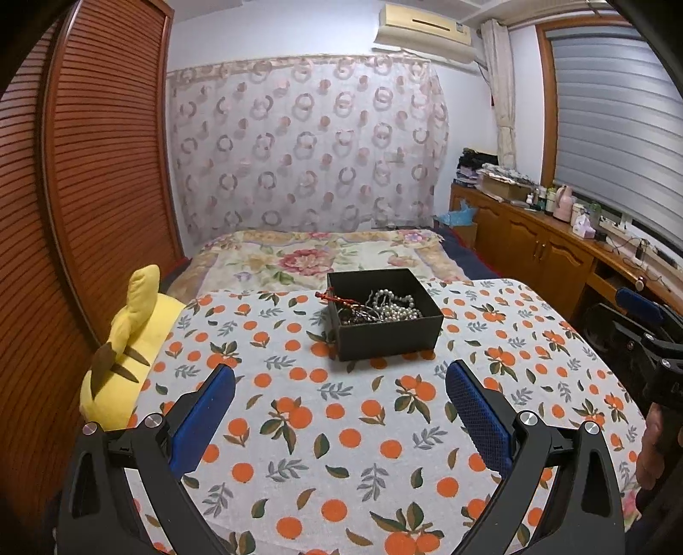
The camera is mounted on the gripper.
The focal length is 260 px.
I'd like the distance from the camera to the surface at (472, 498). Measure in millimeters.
roughly 156mm

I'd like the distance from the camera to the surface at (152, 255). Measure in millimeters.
roughly 898mm

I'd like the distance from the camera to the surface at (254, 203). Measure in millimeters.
roughly 1984mm

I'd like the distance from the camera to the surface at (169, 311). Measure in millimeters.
roughly 531mm

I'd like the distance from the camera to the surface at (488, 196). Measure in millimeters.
roughly 1670mm

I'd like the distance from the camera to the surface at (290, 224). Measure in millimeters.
roughly 2131mm

